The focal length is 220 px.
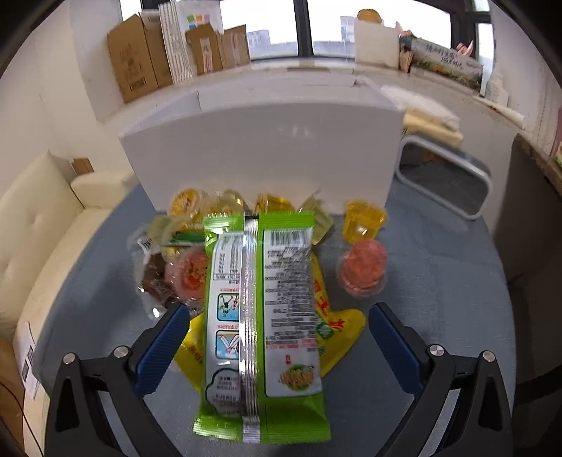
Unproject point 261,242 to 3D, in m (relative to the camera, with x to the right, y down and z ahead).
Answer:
(-0.010, 0.000, 0.140)

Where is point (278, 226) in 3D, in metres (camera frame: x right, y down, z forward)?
(0.001, -0.011, 0.147)

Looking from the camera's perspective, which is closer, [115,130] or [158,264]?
[158,264]

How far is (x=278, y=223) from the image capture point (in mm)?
149

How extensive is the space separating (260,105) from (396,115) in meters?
0.107

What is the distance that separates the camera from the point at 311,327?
113mm

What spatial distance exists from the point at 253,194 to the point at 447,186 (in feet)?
0.837

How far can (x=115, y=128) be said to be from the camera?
1.807ft

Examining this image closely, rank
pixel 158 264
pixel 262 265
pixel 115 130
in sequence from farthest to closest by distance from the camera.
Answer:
pixel 115 130
pixel 158 264
pixel 262 265

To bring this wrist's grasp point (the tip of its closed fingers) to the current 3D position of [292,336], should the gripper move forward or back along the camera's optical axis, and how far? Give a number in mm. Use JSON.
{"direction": "back", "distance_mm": 20}

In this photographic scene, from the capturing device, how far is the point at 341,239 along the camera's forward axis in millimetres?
201

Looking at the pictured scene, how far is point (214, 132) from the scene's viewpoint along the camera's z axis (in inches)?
6.59

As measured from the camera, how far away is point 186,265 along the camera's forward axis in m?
0.145

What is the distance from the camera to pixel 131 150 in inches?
7.42

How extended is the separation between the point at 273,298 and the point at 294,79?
33.2 centimetres

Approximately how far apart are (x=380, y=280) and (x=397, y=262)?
28 millimetres

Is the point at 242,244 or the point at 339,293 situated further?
the point at 339,293

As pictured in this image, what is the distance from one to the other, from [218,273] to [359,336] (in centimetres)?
11.1

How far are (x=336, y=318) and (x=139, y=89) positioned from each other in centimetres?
99.5

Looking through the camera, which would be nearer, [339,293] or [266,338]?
[266,338]

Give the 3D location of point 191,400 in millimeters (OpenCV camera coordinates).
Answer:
(-62, 116, 119)

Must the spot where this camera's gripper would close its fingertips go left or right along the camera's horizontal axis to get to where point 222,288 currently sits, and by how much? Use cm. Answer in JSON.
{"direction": "left", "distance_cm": 3.4}

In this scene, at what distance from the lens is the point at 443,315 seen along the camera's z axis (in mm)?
137

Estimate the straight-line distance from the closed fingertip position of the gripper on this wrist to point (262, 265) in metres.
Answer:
0.025

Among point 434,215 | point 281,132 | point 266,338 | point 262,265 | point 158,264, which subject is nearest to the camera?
point 266,338

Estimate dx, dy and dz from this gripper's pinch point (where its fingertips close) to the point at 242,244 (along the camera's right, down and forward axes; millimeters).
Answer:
(-23, -36, 11)

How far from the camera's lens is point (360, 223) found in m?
0.184
